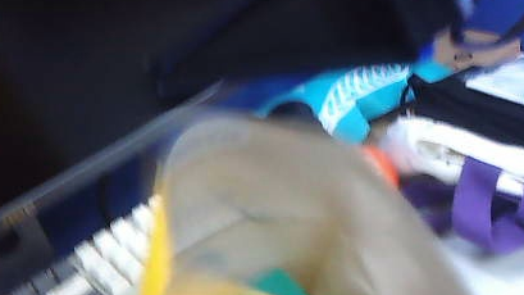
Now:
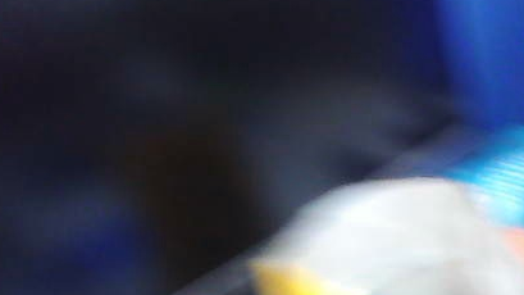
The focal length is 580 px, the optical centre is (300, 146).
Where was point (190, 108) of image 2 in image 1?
out of view
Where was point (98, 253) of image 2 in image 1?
out of view
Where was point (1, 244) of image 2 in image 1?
out of view
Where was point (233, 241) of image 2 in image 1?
out of view
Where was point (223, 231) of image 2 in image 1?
out of view
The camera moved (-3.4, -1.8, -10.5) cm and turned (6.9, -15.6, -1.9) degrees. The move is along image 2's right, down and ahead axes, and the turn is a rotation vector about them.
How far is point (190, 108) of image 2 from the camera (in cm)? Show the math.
Same point in image 1: out of view, so can't triangulate
Depth by eye ≈ 47.3 cm
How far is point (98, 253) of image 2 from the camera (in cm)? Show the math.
Same point in image 1: out of view, so can't triangulate
Depth by eye ≈ 45.8 cm
